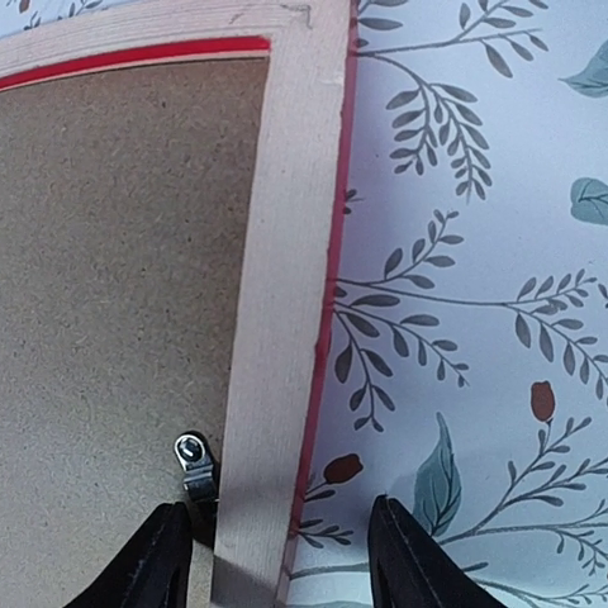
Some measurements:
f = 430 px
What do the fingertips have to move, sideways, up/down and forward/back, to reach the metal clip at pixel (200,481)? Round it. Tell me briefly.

Roughly 2 centimetres left, 1 centimetre up and 1 centimetre forward.

